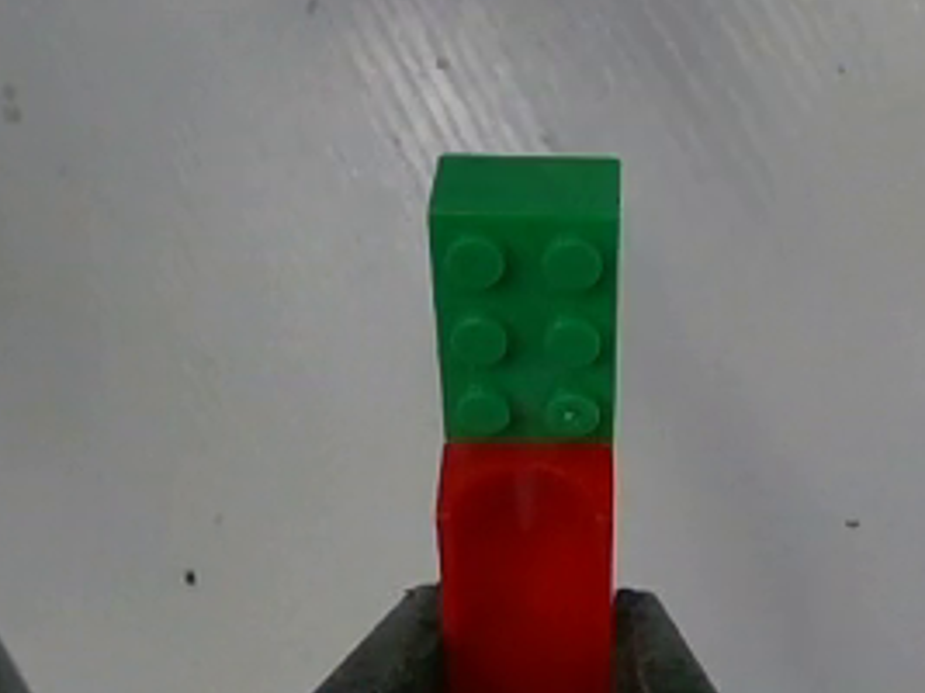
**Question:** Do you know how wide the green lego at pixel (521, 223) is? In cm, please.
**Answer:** 1.5 cm

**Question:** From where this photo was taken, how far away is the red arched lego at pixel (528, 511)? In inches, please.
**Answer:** 4.8 in

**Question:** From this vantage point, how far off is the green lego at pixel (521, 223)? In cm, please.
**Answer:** 11.1 cm

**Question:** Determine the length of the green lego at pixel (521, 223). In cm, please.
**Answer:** 2.4 cm

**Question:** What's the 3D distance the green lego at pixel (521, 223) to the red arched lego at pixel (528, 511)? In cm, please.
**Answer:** 2.6 cm

